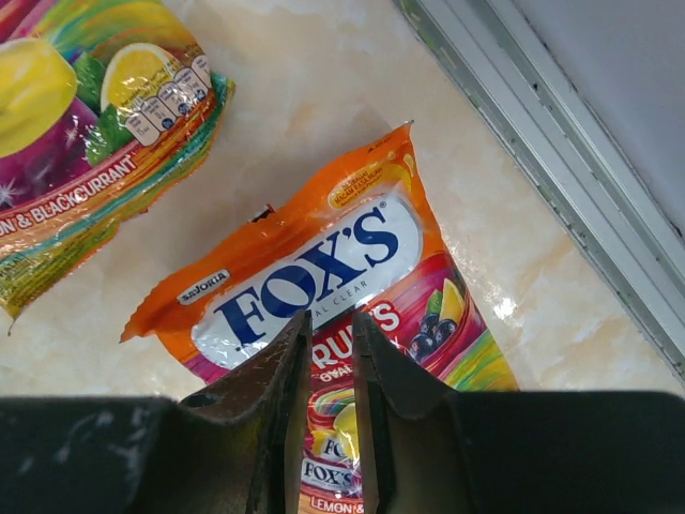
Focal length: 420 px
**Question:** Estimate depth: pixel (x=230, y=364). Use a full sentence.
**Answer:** Looking through the camera, pixel (x=230, y=364) is about 16.4 cm away.

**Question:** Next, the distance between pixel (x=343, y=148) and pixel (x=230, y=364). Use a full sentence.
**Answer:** The direct distance between pixel (x=343, y=148) and pixel (x=230, y=364) works out to 10.1 cm.

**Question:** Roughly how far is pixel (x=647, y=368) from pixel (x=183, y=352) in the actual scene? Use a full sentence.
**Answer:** Measured point to point, pixel (x=647, y=368) and pixel (x=183, y=352) are 22.7 cm apart.

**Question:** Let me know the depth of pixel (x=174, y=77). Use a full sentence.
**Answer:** The camera is separated from pixel (x=174, y=77) by 15.3 cm.

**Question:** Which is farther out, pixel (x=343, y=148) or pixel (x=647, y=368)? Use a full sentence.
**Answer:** Comparing how far pixel (x=343, y=148) and pixel (x=647, y=368) are from the camera, the farther is pixel (x=647, y=368).

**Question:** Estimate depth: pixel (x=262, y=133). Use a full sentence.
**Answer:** The image puts pixel (x=262, y=133) at a depth of 17.8 cm.

